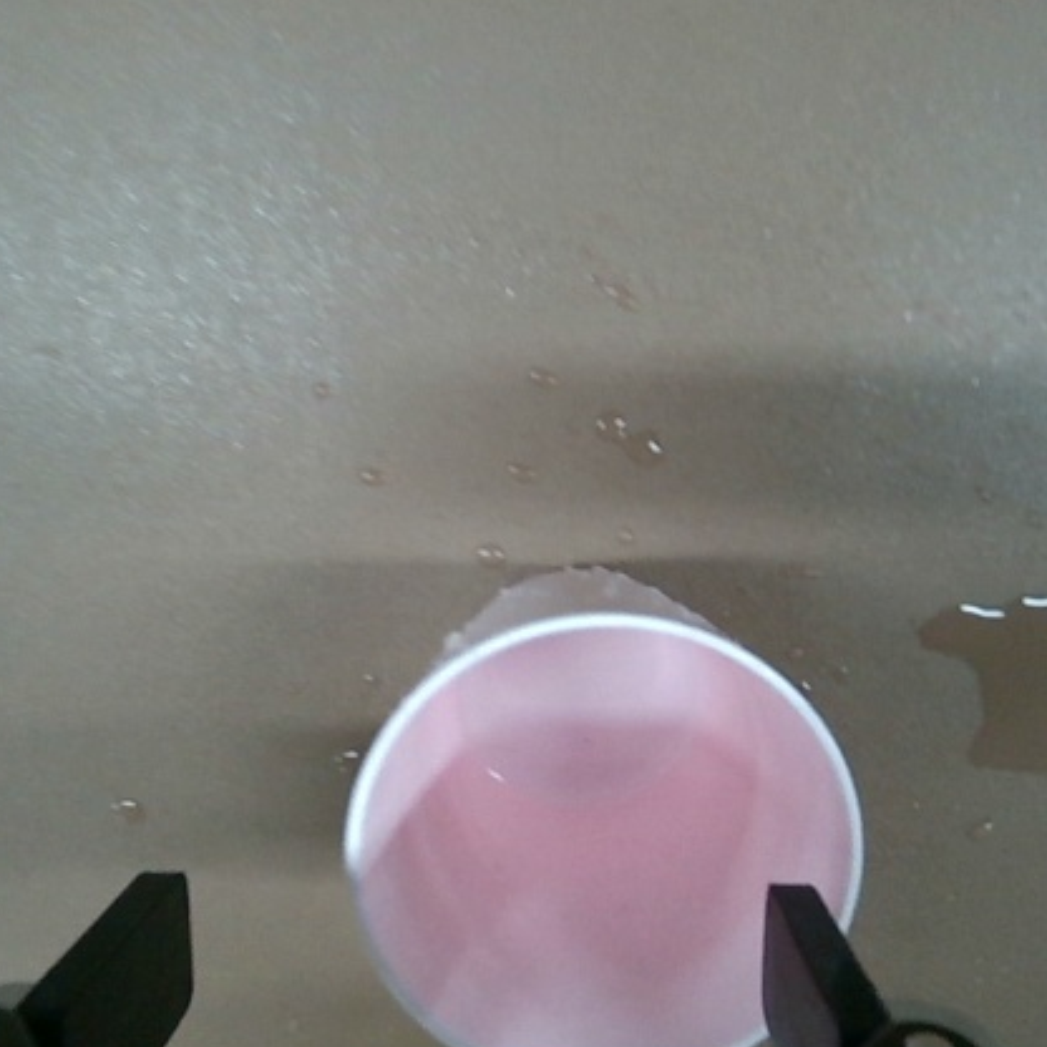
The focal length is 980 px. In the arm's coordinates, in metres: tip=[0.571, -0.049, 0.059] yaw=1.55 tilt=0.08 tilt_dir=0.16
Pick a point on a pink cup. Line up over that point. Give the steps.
Pink cup: pixel (562, 922)
Spot straight below the gripper: (487, 827)
Error right in the picture ≈ 0.015 m
Error up in the picture ≈ -0.015 m
Picture right, in the arm's axes = (cos(yaw), sin(yaw)) = (cos(1.55), sin(1.55)) = (0.021, 1.000)
Picture up, in the arm's axes = (-sin(yaw), cos(yaw)) = (-1.000, 0.021)
Move = error right × picture right + error up × picture up = 0.015 × (0.021, 1.000) + (-0.015) × (-1.000, 0.021) = (0.015, 0.015) m
New position = tip + move = (0.571, -0.049) + (0.015, 0.015) = (0.586, -0.034) m
Distance to move = √(0.015² + 0.015²) = 0.021 m
Lined up before the move (within 0.02 m)? 0.021 ≥ 0.02, so no
